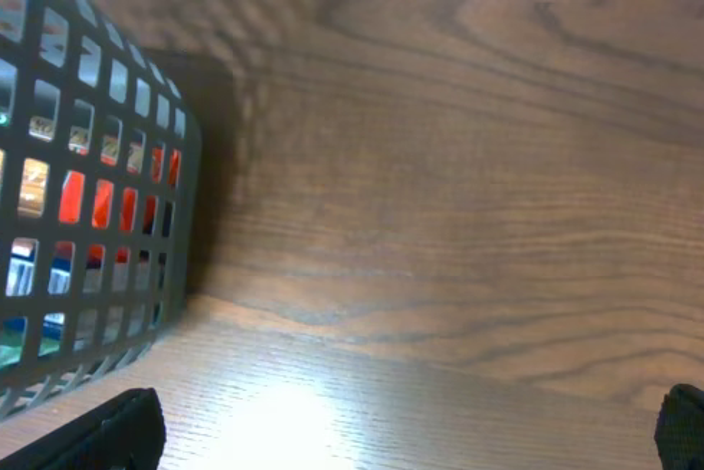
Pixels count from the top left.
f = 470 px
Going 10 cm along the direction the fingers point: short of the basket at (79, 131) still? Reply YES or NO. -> YES.
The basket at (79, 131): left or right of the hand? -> Left.
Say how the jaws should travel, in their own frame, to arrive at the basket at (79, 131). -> Left: 17.0 cm; up: 3.1 cm; forward: 16.7 cm.
